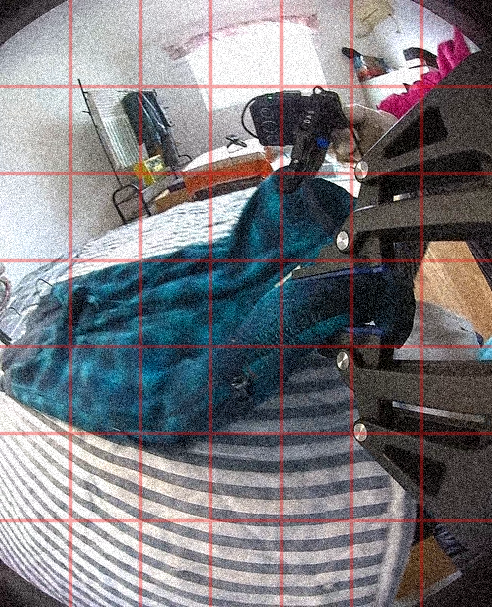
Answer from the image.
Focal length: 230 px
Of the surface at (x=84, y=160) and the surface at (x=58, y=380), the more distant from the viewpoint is the surface at (x=84, y=160).
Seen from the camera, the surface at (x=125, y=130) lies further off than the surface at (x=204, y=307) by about 59 in.
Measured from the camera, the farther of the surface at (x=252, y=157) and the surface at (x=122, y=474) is the surface at (x=252, y=157).
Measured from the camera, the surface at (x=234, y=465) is 6 in away.
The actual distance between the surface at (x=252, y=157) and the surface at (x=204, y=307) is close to 71 in.
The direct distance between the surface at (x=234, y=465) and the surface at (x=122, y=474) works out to 5 in.
